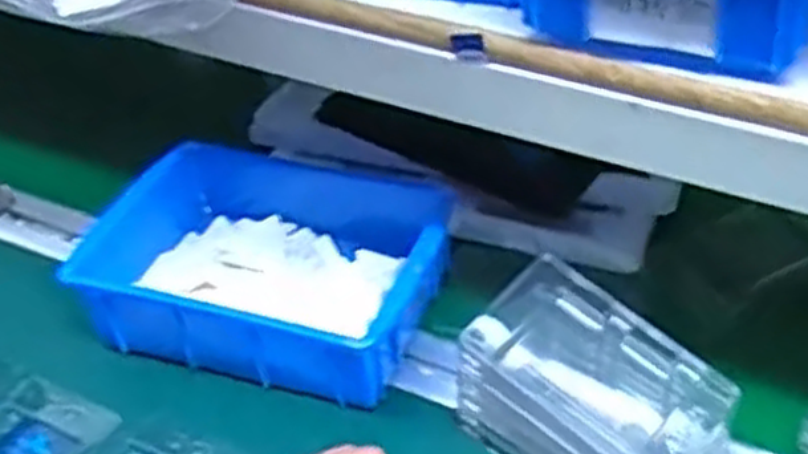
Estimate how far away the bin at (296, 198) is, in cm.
61.9
